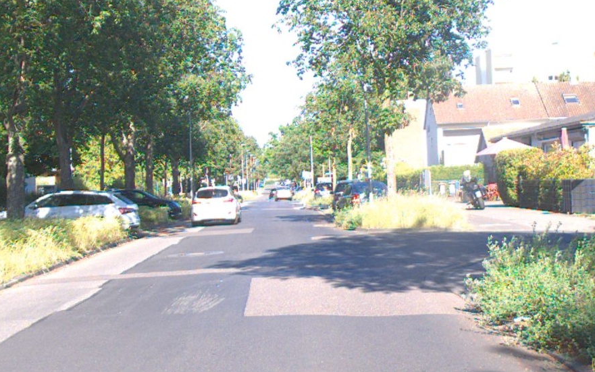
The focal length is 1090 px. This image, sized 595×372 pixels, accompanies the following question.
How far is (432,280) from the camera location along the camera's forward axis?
55.3ft

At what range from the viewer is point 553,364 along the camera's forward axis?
9.06 metres

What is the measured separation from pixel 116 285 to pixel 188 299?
3.14m

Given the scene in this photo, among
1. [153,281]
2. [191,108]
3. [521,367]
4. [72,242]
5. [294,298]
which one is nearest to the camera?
[521,367]

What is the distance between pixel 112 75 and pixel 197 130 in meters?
34.2

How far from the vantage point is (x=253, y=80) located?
65123 millimetres

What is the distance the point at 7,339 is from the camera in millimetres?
11497

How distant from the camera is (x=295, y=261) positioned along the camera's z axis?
2039cm

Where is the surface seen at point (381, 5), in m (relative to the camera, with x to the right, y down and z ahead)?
(2.54, -5.18, 32.78)

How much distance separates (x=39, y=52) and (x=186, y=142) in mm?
41392

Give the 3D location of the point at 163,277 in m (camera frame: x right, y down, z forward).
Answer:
(-2.27, 1.48, 18.46)

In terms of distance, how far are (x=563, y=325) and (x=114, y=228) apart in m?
22.5

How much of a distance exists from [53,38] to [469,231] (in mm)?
13593

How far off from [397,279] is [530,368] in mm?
7941

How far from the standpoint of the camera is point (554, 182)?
3712 cm

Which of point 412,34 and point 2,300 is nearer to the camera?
point 2,300

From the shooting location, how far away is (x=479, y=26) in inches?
1324

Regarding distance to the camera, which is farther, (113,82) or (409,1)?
(113,82)

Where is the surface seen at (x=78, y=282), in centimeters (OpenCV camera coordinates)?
(-372, 156, 1847)

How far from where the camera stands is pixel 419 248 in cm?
2288

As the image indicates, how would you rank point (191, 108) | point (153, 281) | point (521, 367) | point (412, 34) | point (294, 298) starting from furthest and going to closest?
point (191, 108), point (412, 34), point (153, 281), point (294, 298), point (521, 367)

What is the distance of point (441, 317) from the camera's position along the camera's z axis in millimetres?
12131

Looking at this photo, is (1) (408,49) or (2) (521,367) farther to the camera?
(1) (408,49)
